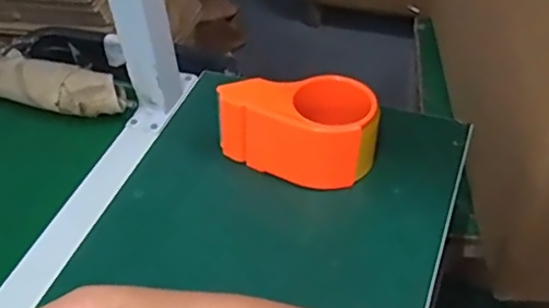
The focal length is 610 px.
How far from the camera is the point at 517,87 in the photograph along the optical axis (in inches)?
25.52

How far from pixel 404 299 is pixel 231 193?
18.5 centimetres

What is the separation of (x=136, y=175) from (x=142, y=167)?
0.01 metres

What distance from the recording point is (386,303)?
0.52m

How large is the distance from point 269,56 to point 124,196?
1.87 meters

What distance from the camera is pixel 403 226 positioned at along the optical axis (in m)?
0.55

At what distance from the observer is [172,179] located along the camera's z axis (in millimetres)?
589

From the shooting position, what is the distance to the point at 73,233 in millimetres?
546

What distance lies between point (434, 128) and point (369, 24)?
149.7 centimetres

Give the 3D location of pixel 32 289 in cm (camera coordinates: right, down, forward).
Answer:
(-20.9, 11.7, 50.9)

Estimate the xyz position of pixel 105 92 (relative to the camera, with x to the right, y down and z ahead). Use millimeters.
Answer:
(-177, -65, 631)

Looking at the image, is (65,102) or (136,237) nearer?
(136,237)

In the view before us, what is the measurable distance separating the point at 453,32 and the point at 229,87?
0.45 meters

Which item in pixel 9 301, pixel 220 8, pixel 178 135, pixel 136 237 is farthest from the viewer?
pixel 220 8

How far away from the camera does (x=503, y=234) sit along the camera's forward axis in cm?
64.3

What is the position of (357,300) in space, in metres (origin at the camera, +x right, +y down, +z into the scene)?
(0.071, 0.127, 0.530)

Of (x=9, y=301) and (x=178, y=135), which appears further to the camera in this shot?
(x=178, y=135)

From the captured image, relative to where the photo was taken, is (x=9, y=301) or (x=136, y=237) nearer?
(x=9, y=301)

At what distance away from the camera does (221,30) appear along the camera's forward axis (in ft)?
6.52

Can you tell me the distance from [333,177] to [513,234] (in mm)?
203

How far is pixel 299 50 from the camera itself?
90.92 inches

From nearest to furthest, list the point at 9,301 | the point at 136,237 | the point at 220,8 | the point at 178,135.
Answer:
the point at 9,301, the point at 136,237, the point at 178,135, the point at 220,8

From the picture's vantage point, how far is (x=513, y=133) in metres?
0.67
